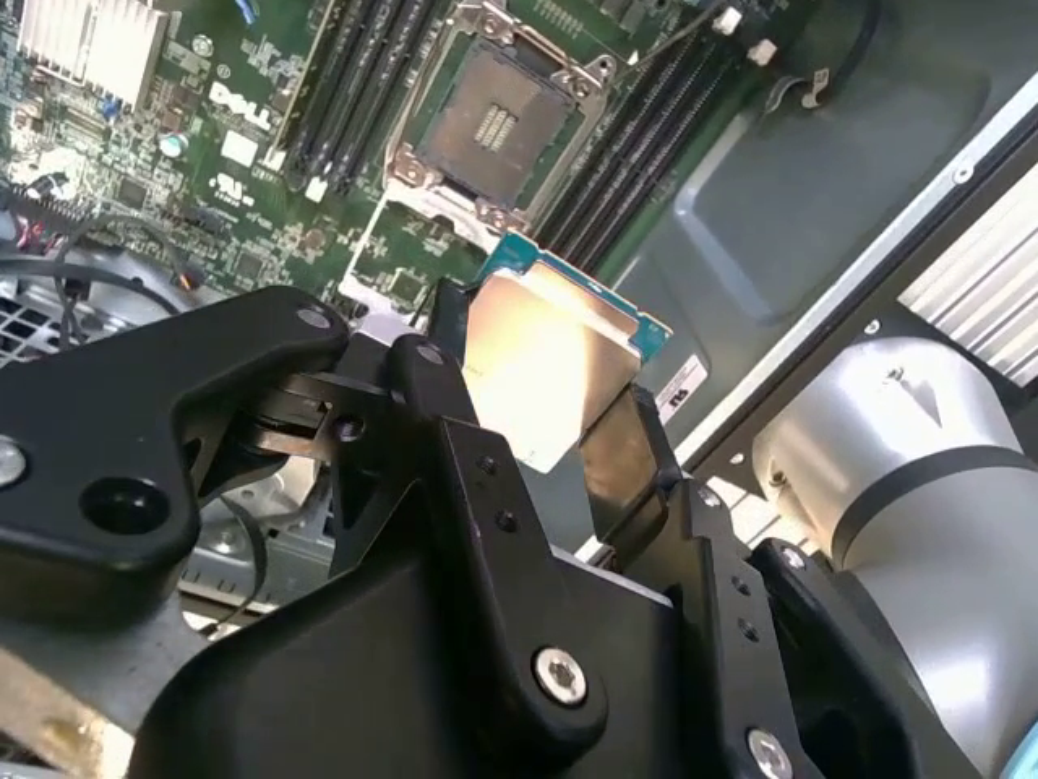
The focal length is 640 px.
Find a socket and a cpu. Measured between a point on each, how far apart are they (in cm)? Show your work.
Socket: at (487, 119), depth ≈ 28.8 cm
Cpu: at (545, 365), depth ≈ 15.0 cm
Offset across the image ≈ 11.8 cm
Depth offset = 28.8 − 15.0 = 13.8 cm
Total distance = √(offset across the image² + depth offset²) = √(11.8² + 13.8²) = 18.2 cm
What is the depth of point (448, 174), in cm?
30.0
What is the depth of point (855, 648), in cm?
9.7
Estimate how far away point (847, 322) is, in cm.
18.9
